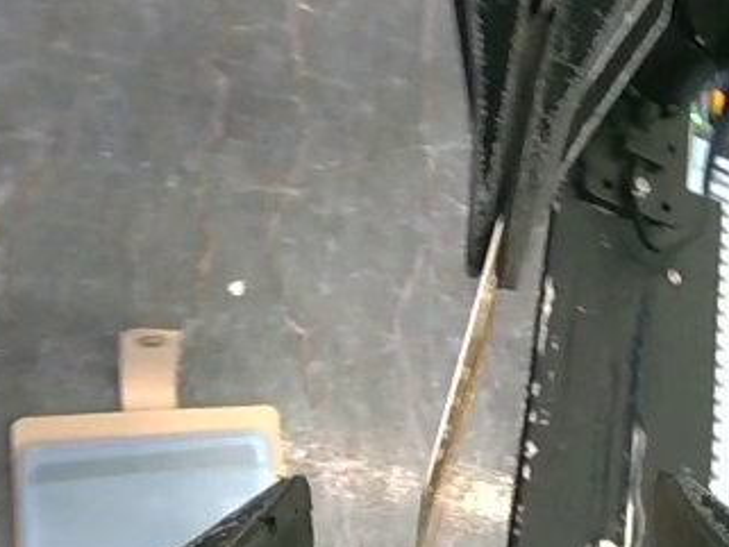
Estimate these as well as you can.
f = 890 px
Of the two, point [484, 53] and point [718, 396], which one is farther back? Point [718, 396].
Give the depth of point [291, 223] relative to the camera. 0.43 metres.
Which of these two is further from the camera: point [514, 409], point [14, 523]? Point [514, 409].
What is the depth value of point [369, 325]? 0.43 metres.
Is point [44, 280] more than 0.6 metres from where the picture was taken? Nope.
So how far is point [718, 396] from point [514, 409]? 0.13 metres.
